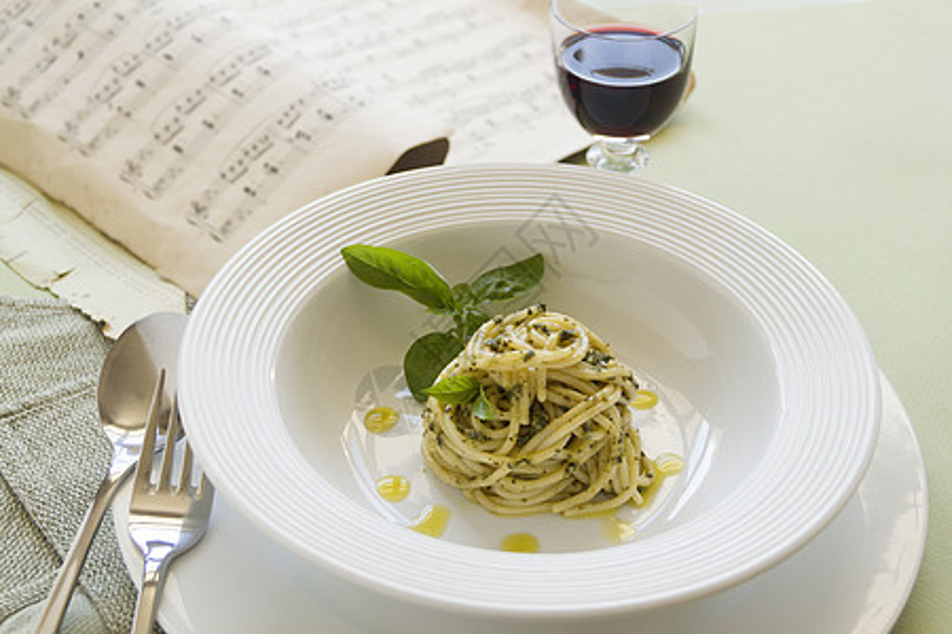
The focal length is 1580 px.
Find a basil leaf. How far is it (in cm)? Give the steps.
Pixel: (398, 275)
Edges: (341, 250), (451, 296)
Size in the image = √((451 - 341)² + (296 - 250)²) = 119 px
Physical size ≈ 4.8 cm
Depth = focal length · physical size / size in the image = 1580 · 4.8 / 119 = 63.7 cm
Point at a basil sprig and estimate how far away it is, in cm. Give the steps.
Pixel: (441, 301)
Edges: (348, 267), (534, 288)
Size in the image = √((534 - 348)² + (288 - 267)²) = 187 px
Physical size ≈ 7.6 cm
Depth = focal length · physical size / size in the image = 1580 · 7.6 / 187 = 64.2 cm
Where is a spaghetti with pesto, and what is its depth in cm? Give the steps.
Pixel: (540, 421)
Edges: (445, 368), (650, 482)
Size in the image = √((650 - 445)² + (482 - 368)²) = 235 px
Physical size ≈ 9.0 cm
Depth = focal length · physical size / size in the image = 1580 · 9.0 / 235 = 60.5 cm
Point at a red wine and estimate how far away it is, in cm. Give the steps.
Pixel: (623, 79)
Edges: (559, 79), (686, 81)
Size in the image = √((686 - 559)² + (81 - 79)²) = 127 px
Physical size ≈ 5.5 cm
Depth = focal length · physical size / size in the image = 1580 · 5.5 / 127 = 68.4 cm
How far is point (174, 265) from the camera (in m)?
0.758
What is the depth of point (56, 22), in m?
0.875
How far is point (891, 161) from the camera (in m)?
0.796
